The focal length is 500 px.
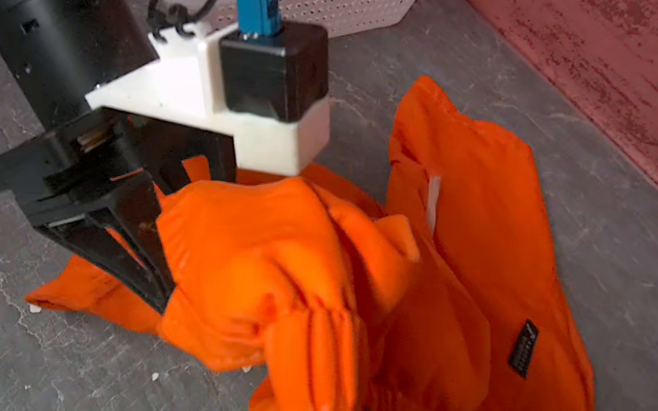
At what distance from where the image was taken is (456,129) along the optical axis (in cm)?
50.8

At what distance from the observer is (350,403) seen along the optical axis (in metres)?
0.08

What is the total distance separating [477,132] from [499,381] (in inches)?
9.10

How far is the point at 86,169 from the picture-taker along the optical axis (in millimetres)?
204

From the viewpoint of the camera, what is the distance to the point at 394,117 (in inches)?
21.31

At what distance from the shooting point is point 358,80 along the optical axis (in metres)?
0.56

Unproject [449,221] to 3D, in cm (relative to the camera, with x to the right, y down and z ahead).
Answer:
(10.7, 1.1, 44.8)

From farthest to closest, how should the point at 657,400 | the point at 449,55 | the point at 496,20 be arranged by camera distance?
1. the point at 496,20
2. the point at 449,55
3. the point at 657,400

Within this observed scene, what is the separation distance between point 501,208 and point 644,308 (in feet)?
0.49

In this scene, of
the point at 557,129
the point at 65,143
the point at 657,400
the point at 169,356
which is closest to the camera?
the point at 65,143

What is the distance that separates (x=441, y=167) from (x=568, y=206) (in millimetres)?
145

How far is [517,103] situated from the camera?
0.59m

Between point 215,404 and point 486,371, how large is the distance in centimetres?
18.5

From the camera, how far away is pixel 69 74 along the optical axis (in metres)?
0.20

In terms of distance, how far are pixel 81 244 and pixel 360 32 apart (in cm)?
47.0

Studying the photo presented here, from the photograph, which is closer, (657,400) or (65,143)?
(65,143)

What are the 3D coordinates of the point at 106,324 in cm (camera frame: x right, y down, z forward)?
(-16.3, 8.0, 37.1)

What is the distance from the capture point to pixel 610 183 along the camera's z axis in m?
0.55

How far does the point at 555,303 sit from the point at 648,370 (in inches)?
3.67

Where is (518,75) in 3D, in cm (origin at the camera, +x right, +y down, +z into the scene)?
(23.9, -15.7, 62.5)

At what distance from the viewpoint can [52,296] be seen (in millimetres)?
363

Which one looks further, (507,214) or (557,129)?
(557,129)

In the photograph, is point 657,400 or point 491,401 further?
point 657,400
